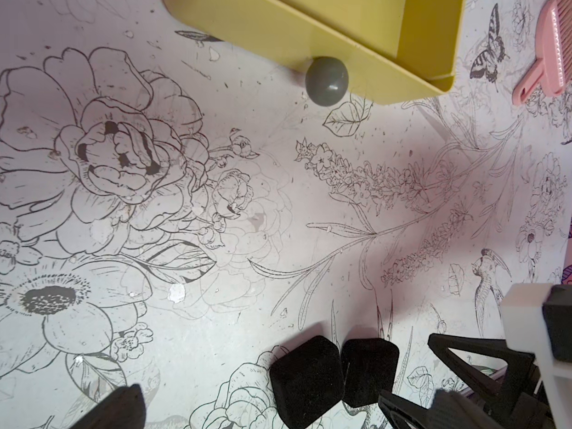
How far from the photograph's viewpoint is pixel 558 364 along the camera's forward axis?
17.2 cm

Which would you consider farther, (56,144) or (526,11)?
(526,11)

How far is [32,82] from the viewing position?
15.7cm

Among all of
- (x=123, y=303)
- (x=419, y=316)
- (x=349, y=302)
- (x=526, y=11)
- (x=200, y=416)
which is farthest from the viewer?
(x=526, y=11)

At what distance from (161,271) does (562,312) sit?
0.765ft

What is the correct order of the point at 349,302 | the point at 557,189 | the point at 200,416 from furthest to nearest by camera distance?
1. the point at 557,189
2. the point at 349,302
3. the point at 200,416

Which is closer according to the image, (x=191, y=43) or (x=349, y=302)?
(x=191, y=43)

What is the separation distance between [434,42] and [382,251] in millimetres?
168

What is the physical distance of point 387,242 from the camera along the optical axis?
0.996ft

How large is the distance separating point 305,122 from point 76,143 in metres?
0.149

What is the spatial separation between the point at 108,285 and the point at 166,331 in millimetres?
46

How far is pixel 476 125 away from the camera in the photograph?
0.364 metres

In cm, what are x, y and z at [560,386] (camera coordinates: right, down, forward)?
(16.0, 9.4, 17.4)

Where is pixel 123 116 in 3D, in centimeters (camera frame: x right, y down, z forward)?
(-9.1, -5.1, 17.8)

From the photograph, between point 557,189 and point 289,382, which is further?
point 557,189

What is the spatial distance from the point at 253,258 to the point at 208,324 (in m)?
0.053

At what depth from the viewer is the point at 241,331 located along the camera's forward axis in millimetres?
228

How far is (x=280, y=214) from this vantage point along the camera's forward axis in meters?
0.237

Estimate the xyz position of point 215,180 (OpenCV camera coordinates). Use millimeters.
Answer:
(-47, -20, 208)

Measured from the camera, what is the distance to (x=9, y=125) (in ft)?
0.504

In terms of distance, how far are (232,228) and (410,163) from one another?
194 millimetres

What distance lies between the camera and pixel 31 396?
0.542ft

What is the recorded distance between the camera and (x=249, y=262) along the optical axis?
226mm
